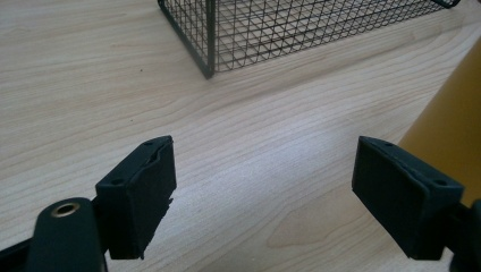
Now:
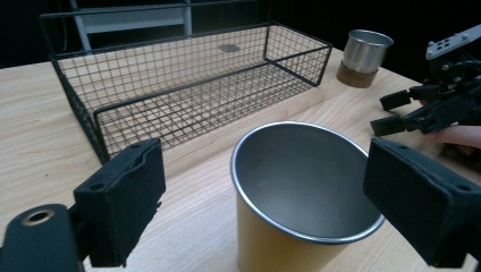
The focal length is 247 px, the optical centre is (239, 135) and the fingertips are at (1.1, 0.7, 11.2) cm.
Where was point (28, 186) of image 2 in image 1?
[125, 79]
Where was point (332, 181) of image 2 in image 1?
out of view
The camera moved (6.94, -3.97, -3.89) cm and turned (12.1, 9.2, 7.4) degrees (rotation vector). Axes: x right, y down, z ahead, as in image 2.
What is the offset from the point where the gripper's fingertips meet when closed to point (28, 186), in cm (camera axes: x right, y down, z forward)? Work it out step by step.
Same point in image 1: (125, 79)
Lens distortion: small
Corrected for the turn = (125, 79) rotated by (-12.1, -9.2, -7.4) degrees = (72, 148)
Disparity in x = 72 - 28 = 44 px
Pixels from centre = 72 - 239 = -167 px
Depth = (focal length * move right - pixels from centre * move ahead) / disparity = (247 * 6.94 - (-167) * (-3.89)) / 44 = (1714.18 - 649.63) / 44 = 1064.55 / 44 = 24.2 cm
Right of the camera: about -20.9 cm
Down from the camera: about 5.0 cm
Offset = (right, down, depth) - fingertips = (-20.9, 5.0, 24.2) - (1.1, 0.7, 11.2) = (-22.0, 4.3, 13.0) cm
Between the fingers? no
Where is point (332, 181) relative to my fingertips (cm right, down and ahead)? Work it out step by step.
Same point in image 1: out of view, so can't triangulate
Estimated depth: about 17.1 cm
Right of the camera = (x - centre x) * depth / focal length = (332 - 239) * 17.1 / 247 = 6.4 cm
Down from the camera = (y - centre y) * depth / focal length = (181 - 135) * 17.1 / 247 = 3.2 cm
Offset = (right, down, depth) - fingertips = (6.4, 3.2, 17.1) - (1.1, 0.7, 11.2) = (5.3, 2.5, 5.9) cm
Between the fingers? no
